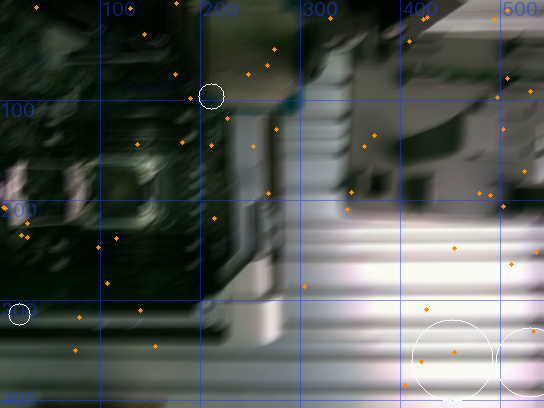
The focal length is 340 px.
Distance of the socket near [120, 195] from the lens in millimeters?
373 mm.

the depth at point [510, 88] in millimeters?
366 mm.

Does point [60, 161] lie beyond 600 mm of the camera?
No.

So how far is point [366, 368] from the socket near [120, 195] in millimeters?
347 mm.

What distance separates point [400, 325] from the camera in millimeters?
393 mm.

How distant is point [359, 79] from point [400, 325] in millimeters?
289 mm.

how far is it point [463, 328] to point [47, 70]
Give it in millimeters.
560 mm.

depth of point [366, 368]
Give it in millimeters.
396 mm.

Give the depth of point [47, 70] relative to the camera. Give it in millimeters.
370 mm.

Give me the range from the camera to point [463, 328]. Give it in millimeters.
393 mm.

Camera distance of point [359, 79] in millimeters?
378 mm.

